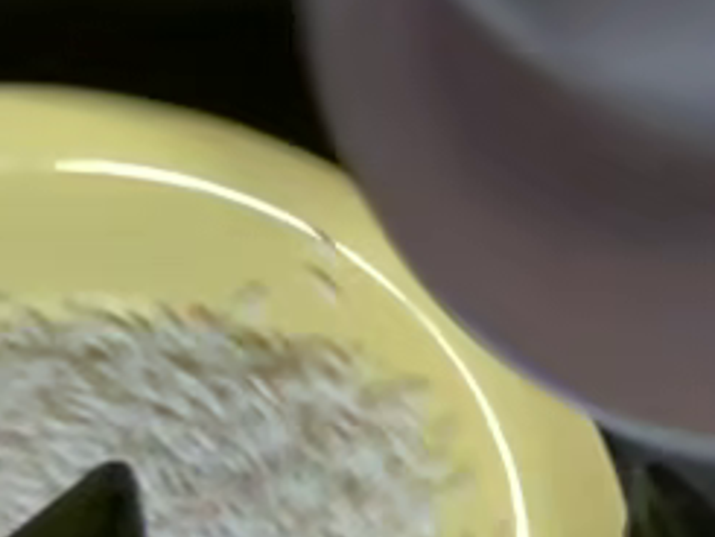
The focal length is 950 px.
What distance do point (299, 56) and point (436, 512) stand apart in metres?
0.080

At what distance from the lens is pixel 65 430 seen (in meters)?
0.157

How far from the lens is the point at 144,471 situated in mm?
160

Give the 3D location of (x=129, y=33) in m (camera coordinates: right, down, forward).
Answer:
(-0.034, -0.036, 0.142)

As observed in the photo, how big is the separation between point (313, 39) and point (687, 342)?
0.071 metres

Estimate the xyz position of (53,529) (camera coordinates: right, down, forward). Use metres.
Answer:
(-0.025, 0.021, 0.079)

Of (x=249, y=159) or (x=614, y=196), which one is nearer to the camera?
(x=249, y=159)

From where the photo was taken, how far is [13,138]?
13.3cm

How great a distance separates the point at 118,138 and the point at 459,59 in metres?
0.053

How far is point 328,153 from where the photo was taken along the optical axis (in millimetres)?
150

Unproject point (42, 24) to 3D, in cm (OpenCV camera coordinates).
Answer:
(-4.7, -3.7, 14.1)

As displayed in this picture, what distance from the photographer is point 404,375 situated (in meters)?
0.157

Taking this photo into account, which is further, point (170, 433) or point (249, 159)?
point (170, 433)

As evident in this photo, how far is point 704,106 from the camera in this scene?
15.0 centimetres

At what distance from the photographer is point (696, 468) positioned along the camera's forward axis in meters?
0.172

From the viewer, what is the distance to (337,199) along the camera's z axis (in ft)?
0.453

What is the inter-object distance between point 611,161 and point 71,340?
0.299 feet

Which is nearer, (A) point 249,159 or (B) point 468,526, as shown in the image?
(A) point 249,159

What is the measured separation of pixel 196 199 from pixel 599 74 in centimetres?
6.6

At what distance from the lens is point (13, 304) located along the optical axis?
0.150 meters

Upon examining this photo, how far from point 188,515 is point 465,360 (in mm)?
53
